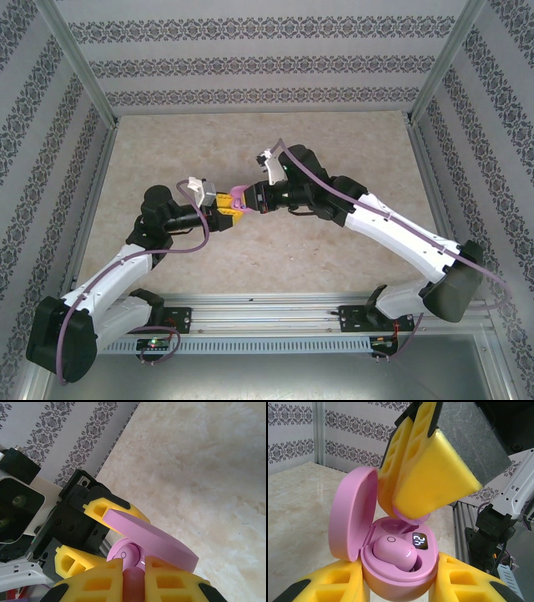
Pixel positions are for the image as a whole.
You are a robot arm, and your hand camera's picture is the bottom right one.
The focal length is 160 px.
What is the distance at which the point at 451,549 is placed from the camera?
477 mm

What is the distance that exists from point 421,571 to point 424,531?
33 millimetres

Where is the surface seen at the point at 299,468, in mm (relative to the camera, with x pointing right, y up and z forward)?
(-430, 150, 705)

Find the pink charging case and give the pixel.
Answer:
(401,579)

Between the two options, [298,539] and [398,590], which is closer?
[398,590]

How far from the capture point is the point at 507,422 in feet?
0.305

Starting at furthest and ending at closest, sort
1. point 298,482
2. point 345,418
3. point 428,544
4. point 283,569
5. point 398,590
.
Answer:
point 345,418
point 298,482
point 283,569
point 428,544
point 398,590

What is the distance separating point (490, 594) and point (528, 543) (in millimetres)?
706

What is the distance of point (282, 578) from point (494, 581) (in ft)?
1.218

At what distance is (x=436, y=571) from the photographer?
73mm

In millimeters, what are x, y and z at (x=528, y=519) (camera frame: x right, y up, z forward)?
(559, -68, 694)

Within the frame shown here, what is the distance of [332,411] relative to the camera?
2.414ft

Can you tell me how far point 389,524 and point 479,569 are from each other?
1.354ft

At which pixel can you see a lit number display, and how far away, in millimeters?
(420, 541), 89 millimeters

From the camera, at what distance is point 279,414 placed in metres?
0.589

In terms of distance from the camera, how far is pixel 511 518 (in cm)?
38.7

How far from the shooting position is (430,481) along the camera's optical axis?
2.86 inches

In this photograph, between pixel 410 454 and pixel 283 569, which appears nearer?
pixel 410 454

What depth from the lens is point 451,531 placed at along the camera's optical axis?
1.813 feet
